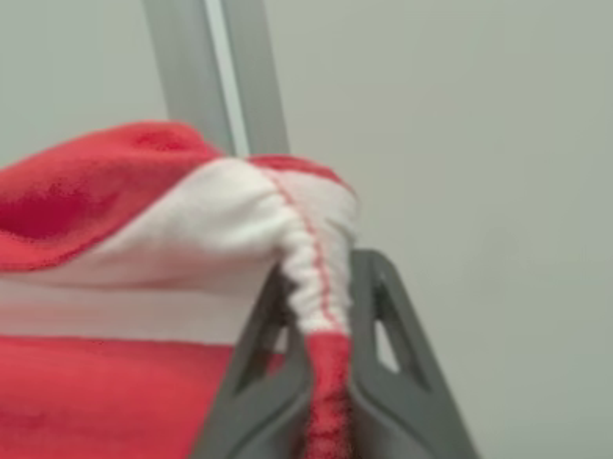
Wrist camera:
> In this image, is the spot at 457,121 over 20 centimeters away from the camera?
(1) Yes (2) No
(1) Yes
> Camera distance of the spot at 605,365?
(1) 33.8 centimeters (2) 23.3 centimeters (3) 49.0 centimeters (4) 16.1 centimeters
(3) 49.0 centimeters
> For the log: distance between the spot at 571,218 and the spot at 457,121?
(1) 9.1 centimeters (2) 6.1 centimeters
(1) 9.1 centimeters
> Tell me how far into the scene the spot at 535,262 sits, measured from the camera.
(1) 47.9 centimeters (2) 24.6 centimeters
(1) 47.9 centimeters
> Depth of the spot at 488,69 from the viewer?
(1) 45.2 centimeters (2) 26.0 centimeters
(1) 45.2 centimeters
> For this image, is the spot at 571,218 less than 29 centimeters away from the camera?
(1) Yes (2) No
(2) No
